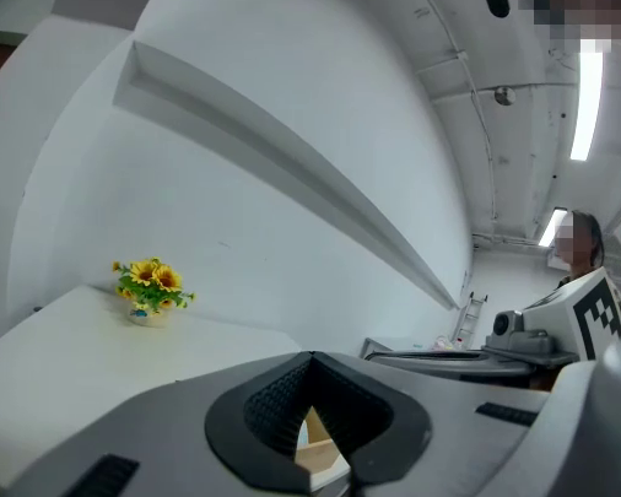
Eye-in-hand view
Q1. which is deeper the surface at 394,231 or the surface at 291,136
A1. surface at 394,231

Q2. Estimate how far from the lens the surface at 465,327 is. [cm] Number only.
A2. 326.1

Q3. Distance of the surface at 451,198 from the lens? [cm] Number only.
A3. 181.5

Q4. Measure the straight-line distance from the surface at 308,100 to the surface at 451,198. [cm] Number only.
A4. 202.9

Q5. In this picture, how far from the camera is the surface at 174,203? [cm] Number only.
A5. 50.2

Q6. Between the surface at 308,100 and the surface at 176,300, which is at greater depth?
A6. surface at 308,100

